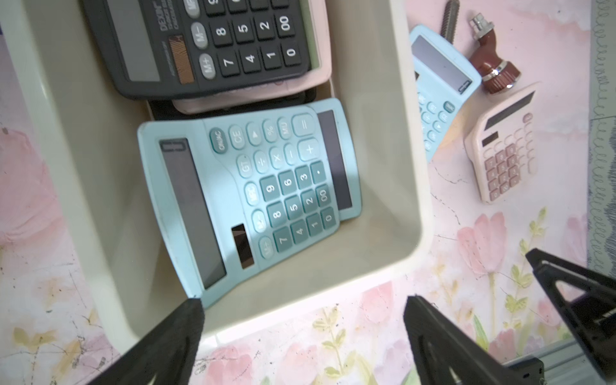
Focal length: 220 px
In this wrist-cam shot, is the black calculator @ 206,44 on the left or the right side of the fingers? Left.
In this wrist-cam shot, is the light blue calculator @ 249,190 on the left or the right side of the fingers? Left.
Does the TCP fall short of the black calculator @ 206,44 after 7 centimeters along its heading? Yes.
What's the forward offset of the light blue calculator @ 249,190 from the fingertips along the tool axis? Approximately 8.9 centimeters.
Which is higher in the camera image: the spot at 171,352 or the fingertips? The fingertips.
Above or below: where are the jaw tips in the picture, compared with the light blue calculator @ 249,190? Below.
